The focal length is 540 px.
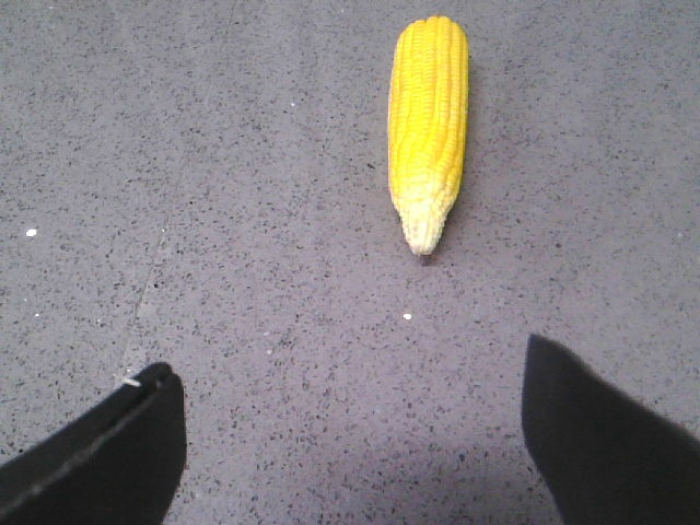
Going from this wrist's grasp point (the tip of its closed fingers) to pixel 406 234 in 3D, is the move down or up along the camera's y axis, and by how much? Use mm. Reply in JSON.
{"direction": "up", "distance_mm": 40}

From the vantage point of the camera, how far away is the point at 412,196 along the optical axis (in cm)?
29.4

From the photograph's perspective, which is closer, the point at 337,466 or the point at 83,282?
the point at 337,466

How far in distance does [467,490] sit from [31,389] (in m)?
0.217

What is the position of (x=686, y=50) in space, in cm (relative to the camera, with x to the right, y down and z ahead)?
(26.0, -15.2, 41.5)

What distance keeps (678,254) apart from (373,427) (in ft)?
0.667

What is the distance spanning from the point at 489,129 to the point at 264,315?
20.0 centimetres

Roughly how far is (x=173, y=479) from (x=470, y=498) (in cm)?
17.4

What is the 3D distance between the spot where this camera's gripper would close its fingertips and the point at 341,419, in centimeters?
15.4

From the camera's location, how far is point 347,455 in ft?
0.829

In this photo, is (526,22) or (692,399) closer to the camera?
(692,399)

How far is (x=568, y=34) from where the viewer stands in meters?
0.427

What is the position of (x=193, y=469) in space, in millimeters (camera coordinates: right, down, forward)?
(-71, 101, 250)

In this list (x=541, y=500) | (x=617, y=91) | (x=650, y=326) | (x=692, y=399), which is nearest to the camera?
(x=541, y=500)

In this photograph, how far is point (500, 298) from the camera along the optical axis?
0.298 meters

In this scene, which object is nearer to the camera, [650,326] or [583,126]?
[650,326]

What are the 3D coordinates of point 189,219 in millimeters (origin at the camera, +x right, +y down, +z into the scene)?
(-96, -19, 329)

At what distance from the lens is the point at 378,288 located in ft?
0.990

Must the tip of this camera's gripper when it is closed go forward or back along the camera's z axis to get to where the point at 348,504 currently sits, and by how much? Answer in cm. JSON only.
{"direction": "forward", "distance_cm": 12.5}

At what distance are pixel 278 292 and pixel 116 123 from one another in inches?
7.11

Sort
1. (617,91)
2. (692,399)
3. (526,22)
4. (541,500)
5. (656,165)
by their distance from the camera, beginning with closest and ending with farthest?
(541,500) < (692,399) < (656,165) < (617,91) < (526,22)

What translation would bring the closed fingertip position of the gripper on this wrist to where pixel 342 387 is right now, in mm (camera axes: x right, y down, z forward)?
(-5, 37, 154)

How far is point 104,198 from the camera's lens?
33.8cm

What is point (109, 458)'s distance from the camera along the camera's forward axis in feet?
0.277

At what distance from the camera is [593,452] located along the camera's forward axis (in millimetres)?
89

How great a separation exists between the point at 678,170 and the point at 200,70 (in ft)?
1.108

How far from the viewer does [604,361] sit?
27.7 cm
